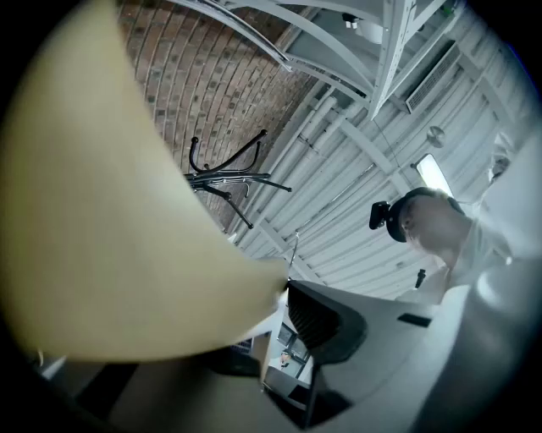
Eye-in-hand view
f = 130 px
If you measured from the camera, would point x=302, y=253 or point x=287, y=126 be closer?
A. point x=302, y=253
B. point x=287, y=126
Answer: B
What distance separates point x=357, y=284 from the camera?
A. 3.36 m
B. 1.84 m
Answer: B
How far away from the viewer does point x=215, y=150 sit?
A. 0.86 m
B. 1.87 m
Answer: A
